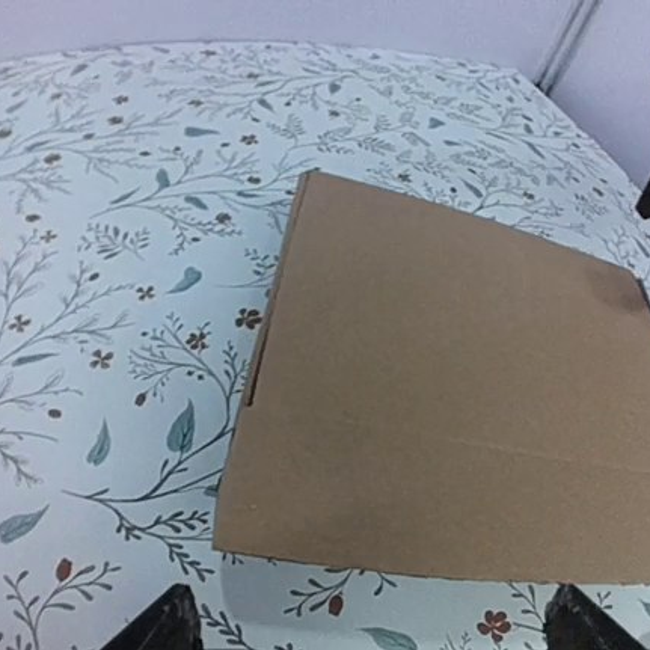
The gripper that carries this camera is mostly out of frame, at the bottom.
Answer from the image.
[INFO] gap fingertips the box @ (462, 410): 139 millimeters
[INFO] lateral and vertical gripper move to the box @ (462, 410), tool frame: 39 millimeters right and 30 millimeters down
